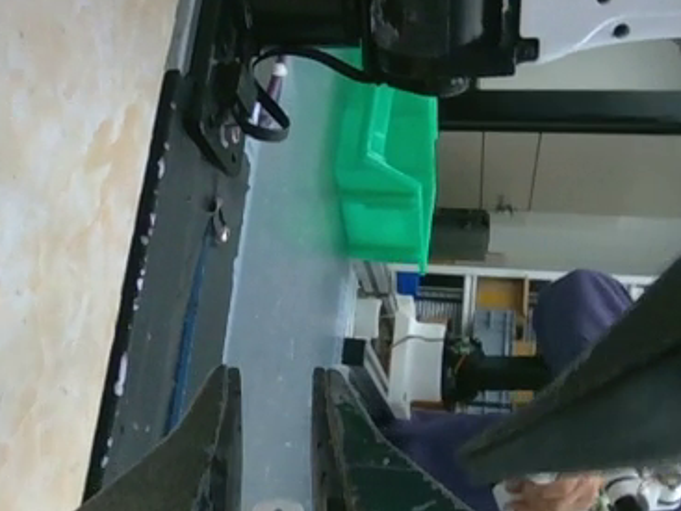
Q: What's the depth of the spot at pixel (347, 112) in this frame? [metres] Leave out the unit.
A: 0.775
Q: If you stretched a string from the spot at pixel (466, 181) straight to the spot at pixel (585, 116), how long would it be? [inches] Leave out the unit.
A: 30.5
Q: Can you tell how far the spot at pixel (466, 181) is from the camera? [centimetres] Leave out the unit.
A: 500.0
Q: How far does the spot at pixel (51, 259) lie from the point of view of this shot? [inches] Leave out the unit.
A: 10.6
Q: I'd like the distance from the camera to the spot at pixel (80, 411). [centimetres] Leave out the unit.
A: 29.6
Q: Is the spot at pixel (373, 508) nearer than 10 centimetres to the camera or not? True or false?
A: true
